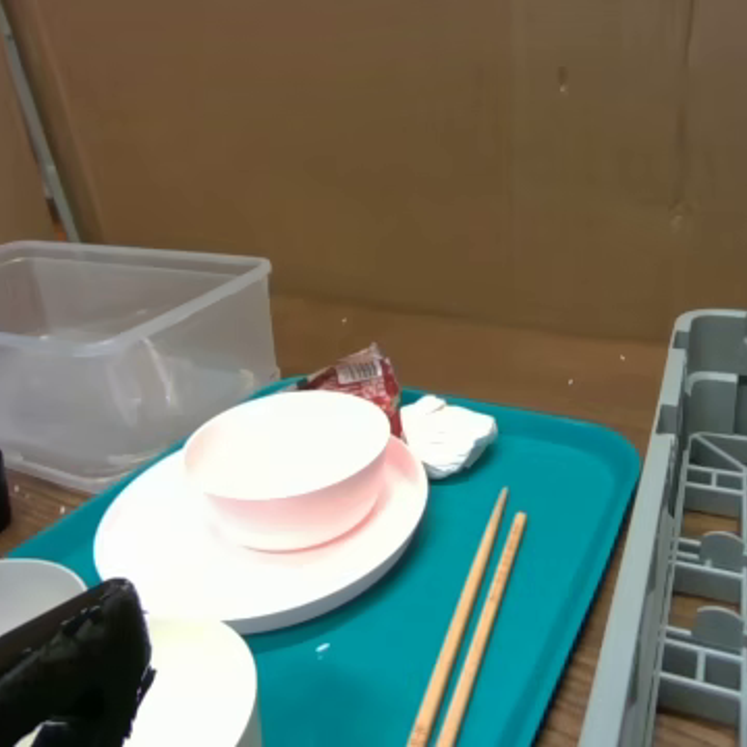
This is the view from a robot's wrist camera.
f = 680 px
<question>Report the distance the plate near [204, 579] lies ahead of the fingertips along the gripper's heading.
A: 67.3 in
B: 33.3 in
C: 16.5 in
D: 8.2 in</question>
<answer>D</answer>
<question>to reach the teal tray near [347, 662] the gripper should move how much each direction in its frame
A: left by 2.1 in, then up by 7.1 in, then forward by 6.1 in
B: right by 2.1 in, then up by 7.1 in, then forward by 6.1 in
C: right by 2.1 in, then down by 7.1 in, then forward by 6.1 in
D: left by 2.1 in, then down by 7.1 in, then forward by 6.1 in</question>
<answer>D</answer>
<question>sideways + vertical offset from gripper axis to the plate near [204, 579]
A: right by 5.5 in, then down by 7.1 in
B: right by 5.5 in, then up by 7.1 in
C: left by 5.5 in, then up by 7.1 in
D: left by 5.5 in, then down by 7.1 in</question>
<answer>D</answer>
